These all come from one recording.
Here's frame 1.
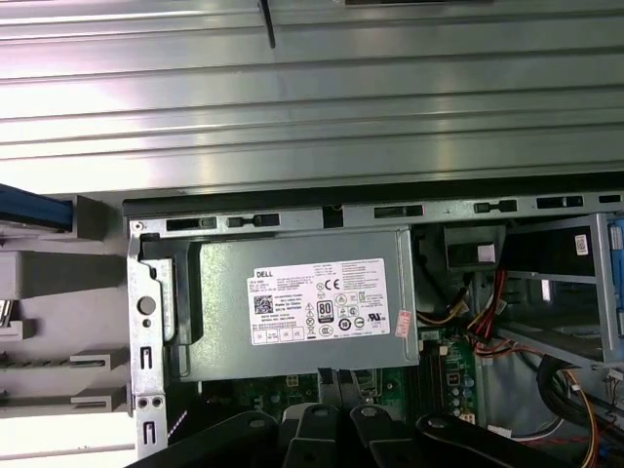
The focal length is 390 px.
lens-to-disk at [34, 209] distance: 28 cm
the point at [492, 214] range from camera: 21 cm
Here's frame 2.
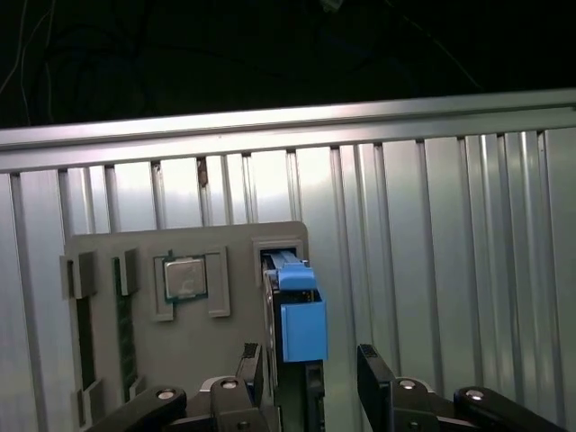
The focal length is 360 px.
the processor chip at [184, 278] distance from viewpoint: 30 cm
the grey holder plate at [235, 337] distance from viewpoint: 31 cm
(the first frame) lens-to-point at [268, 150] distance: 38 cm
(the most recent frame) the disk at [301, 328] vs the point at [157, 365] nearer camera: The disk at [301, 328]
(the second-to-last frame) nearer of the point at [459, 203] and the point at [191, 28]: The point at [459, 203]
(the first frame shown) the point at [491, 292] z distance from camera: 35 cm
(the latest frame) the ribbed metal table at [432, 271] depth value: 33 cm
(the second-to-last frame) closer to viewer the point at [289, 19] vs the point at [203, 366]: The point at [203, 366]
